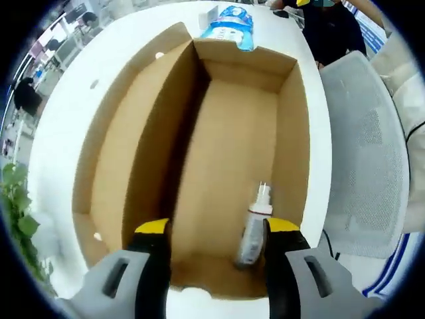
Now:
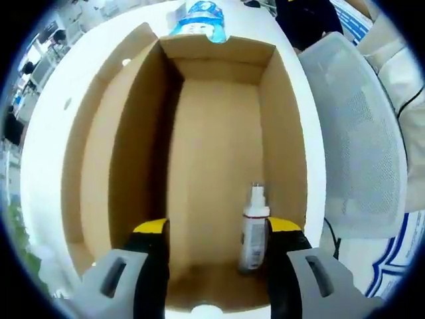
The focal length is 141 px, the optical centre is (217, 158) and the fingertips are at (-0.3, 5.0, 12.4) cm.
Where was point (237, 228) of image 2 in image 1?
[240, 222]
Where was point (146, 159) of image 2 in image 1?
[167, 150]
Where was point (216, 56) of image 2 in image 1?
[243, 62]
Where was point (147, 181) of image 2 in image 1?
[166, 170]
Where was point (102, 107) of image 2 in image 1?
[130, 95]
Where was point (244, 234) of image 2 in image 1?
[245, 229]
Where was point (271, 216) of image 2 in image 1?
[272, 216]
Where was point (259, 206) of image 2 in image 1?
[263, 203]
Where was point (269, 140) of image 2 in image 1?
[280, 147]
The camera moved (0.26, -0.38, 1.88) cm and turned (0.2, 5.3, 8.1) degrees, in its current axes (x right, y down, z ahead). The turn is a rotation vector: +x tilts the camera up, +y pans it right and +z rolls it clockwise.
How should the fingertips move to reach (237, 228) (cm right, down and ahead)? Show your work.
Same point in image 1: (240, 222)
Lens distortion: small
Corrected for the turn = (240, 222) rotated by (-0.2, -5.3, -8.1) degrees = (236, 219)
Parallax in y = 219 - 228 = -9 px, too small to triangulate
Depth by eye ≈ 16.4 cm
Right of the camera ≈ 2.5 cm
Down from the camera ≈ 9.1 cm
From the fingertips = (right, down, depth) - fingertips = (2.5, 9.1, 16.4) - (-0.3, 5.0, 12.4) = (2.8, 4.1, 4.0) cm
Would closing now pinch that exact spot? no
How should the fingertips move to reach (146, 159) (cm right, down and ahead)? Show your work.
Same point in image 1: (167, 150)
Lens distortion: small
Corrected for the turn = (167, 150) rotated by (-0.2, -5.3, -8.1) degrees = (151, 159)
Parallax in x = 151 - 146 = 5 px, too small to triangulate
Depth by eye ≈ 14.3 cm
Right of the camera ≈ -8.0 cm
Down from the camera ≈ 0.2 cm
From the fingertips = (right, down, depth) - fingertips = (-8.0, 0.2, 14.3) - (-0.3, 5.0, 12.4) = (-7.7, -4.8, 1.9) cm
Would closing now pinch that exact spot? no
